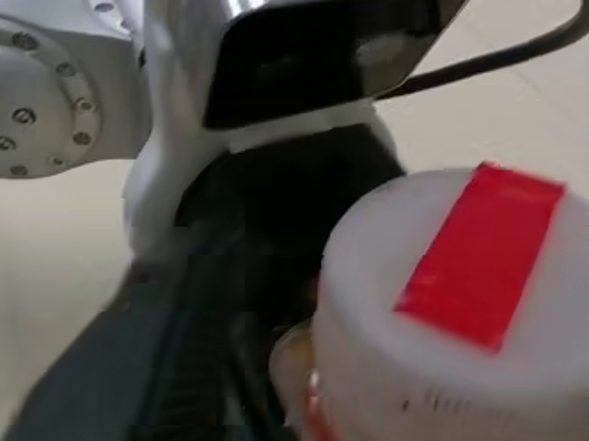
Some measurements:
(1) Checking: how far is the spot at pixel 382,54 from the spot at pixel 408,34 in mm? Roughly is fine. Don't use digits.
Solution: six millimetres
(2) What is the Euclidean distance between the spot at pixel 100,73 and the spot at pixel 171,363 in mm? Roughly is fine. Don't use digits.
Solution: one hundred forty-five millimetres
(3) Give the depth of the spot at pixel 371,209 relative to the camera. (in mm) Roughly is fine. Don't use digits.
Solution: ninety-one millimetres
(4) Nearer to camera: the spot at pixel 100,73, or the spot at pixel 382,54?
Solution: the spot at pixel 382,54
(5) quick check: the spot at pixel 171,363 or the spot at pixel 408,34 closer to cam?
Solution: the spot at pixel 171,363
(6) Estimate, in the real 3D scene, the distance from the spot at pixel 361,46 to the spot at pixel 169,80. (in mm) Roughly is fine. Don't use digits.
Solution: forty millimetres
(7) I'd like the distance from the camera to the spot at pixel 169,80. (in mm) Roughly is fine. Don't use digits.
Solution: one hundred thirty-three millimetres
